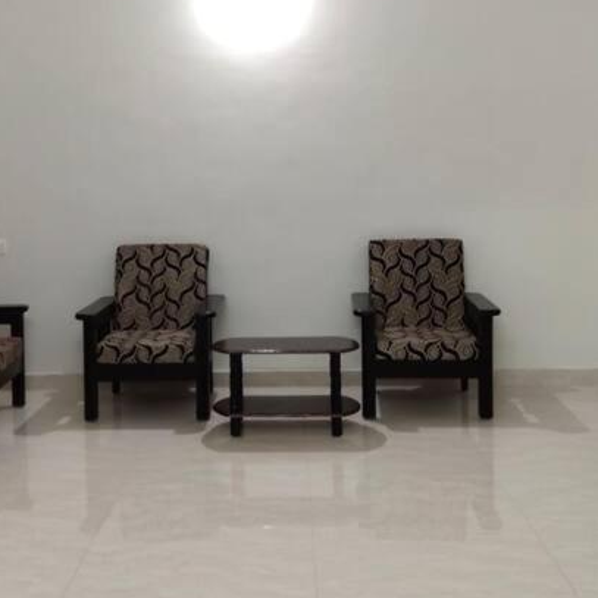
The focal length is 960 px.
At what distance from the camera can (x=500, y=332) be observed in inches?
228

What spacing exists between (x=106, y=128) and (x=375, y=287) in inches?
72.1

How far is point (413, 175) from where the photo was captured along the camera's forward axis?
5670 mm

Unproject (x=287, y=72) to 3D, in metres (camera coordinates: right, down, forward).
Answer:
(-0.07, -1.32, 5.57)

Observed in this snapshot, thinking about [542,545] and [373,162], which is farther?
[373,162]

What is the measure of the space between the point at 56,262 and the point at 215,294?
3.19 ft

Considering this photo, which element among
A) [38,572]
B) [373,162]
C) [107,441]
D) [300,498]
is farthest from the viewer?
[373,162]

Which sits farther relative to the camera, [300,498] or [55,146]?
[55,146]

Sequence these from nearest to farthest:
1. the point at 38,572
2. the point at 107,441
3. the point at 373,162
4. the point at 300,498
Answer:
the point at 38,572
the point at 300,498
the point at 107,441
the point at 373,162

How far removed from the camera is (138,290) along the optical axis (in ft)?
18.1

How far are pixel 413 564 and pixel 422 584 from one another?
0.15m

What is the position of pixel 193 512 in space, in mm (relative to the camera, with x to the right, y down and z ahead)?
(-415, 827, 3816)

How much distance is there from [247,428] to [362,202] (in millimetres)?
1539

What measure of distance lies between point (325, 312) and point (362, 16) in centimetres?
175

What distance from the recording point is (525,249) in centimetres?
572

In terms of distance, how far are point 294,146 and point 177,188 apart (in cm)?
74

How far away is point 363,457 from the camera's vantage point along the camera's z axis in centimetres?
454

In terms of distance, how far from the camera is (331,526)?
367cm

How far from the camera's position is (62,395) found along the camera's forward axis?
18.4 feet

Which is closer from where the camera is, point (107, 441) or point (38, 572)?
point (38, 572)

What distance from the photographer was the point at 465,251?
5.73 meters

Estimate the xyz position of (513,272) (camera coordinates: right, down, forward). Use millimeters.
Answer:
(1251, -160, 5735)

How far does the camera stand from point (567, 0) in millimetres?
5546
